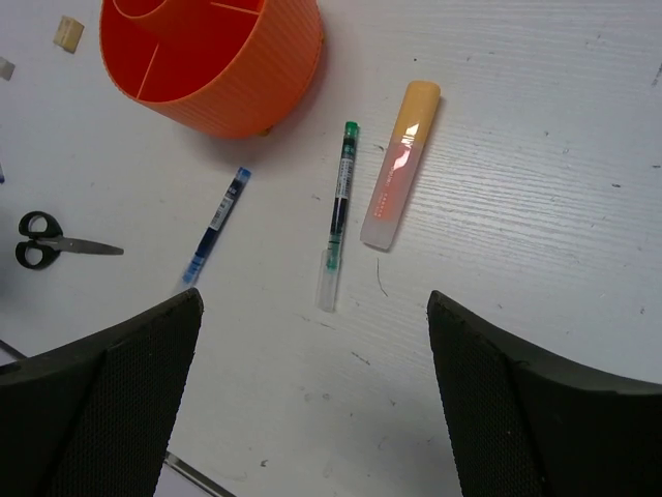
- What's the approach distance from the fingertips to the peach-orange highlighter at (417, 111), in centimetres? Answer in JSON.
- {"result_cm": 16.8}
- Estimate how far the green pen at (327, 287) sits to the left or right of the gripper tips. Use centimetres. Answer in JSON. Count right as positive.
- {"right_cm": 0.3}
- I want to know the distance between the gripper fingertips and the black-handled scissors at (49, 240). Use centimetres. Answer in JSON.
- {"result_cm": 41.6}
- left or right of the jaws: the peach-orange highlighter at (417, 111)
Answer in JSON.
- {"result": "right"}
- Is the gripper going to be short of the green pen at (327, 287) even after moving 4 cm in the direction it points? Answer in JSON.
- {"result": true}
